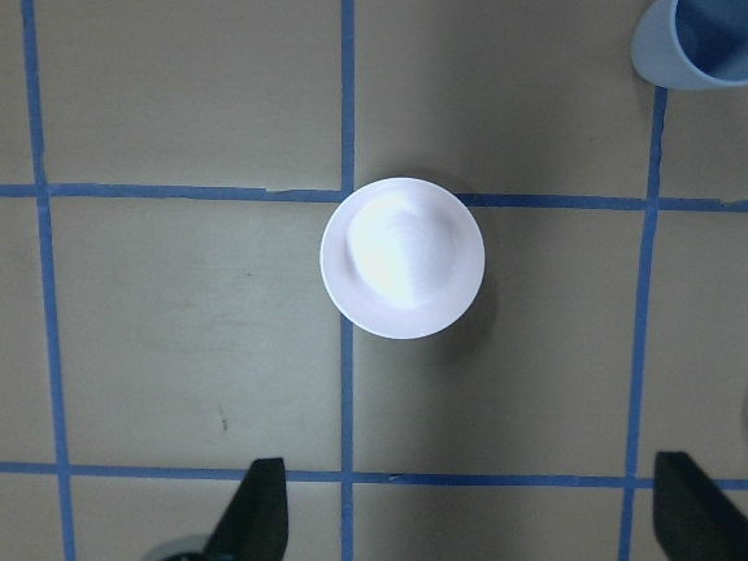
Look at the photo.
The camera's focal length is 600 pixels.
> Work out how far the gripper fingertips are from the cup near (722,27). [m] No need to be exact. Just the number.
0.40
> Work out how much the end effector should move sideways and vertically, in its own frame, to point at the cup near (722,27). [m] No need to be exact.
right: 0.20 and up: 0.18
